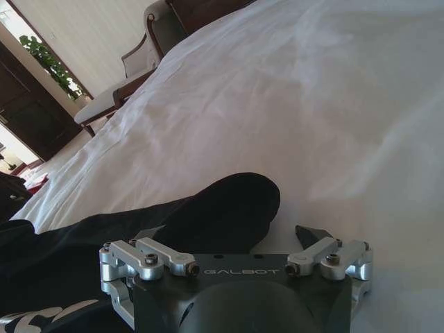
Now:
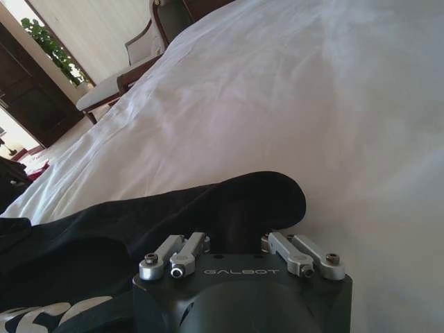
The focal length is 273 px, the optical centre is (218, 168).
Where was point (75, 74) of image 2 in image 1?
[73, 88]
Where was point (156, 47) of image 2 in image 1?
[151, 60]
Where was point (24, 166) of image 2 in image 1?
[24, 181]
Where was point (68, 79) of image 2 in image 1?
[66, 93]
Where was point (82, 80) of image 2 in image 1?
[80, 94]
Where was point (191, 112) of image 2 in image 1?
[177, 128]
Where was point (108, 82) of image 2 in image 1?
[105, 95]
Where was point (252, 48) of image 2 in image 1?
[235, 66]
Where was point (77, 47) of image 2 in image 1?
[74, 61]
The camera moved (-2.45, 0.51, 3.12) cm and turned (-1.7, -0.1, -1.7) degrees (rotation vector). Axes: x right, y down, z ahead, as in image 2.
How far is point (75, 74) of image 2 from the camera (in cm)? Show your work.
Same point in image 1: (73, 88)
Lens distortion: small
Without the rotation = (73, 88) rotated by (1.7, 0.1, 1.7) degrees = (75, 75)
Shift in y = 75 − 74 = 1 px, too small to triangulate
Depth ≈ 476.2 cm
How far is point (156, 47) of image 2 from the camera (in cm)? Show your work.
Same point in image 1: (151, 60)
Lens distortion: small
Without the rotation = (151, 60) rotated by (1.7, 0.1, 1.7) degrees = (154, 49)
Shift in x = 154 − 156 = -2 px, too small to triangulate
Depth ≈ 294.3 cm
